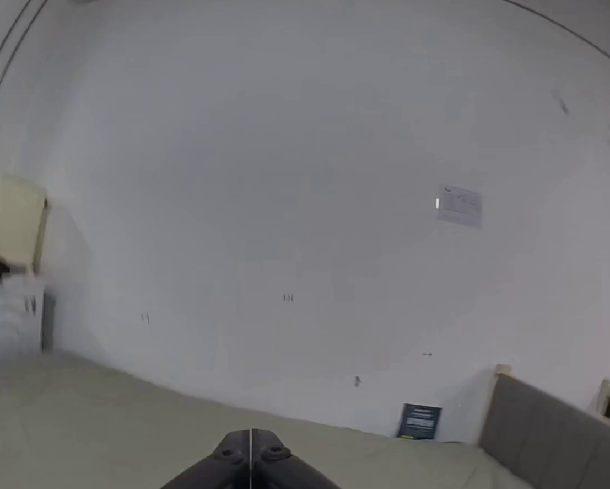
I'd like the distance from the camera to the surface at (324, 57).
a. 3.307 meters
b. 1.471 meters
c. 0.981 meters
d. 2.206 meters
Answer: b. 1.471 meters
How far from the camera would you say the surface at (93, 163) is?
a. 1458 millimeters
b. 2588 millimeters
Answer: a. 1458 millimeters
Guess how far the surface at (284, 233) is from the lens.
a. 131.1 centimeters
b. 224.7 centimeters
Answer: a. 131.1 centimeters
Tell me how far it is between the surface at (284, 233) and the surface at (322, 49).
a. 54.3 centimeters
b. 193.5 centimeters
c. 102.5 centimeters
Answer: c. 102.5 centimeters
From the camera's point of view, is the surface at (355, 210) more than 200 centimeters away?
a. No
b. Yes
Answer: a. No
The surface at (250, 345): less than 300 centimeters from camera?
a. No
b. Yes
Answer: b. Yes
